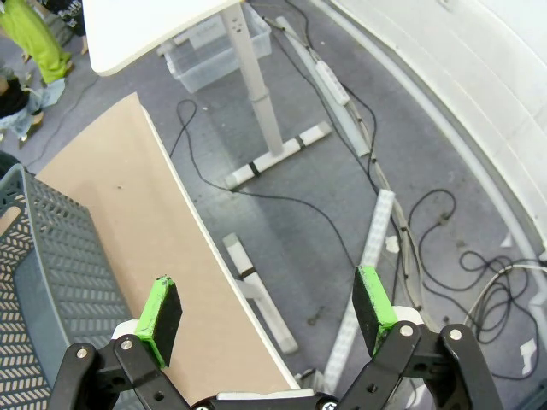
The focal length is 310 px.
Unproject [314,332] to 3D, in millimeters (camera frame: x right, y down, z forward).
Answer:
(153, 451, 1114)

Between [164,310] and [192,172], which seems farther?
[192,172]

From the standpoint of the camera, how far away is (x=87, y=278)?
0.908 feet

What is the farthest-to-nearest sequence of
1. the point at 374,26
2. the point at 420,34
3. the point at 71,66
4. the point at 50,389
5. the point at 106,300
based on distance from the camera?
the point at 71,66
the point at 374,26
the point at 420,34
the point at 50,389
the point at 106,300

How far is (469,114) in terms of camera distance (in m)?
1.078

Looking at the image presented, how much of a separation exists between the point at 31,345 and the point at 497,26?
1.367 metres

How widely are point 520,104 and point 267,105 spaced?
0.882 meters

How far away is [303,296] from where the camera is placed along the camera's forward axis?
1.160m

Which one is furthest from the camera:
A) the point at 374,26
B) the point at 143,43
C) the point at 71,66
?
the point at 71,66

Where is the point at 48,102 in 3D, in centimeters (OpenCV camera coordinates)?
(-162.1, -79.6, 171.3)

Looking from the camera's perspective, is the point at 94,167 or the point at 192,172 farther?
the point at 192,172

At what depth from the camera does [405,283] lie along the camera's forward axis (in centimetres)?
110.2

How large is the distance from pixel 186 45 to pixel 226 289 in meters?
1.718

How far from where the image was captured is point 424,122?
1.264m

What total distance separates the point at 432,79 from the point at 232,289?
133.5cm

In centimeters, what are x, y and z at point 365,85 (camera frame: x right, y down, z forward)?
(43.2, -60.5, 136.0)

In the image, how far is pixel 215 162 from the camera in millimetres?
1373

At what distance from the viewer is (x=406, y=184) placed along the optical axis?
3.959 feet

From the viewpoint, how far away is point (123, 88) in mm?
1618

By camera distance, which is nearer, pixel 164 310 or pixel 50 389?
pixel 164 310

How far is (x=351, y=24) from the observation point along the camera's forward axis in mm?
1453

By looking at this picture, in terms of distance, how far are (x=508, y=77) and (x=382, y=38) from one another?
744 millimetres

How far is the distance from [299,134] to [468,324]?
1.075 meters
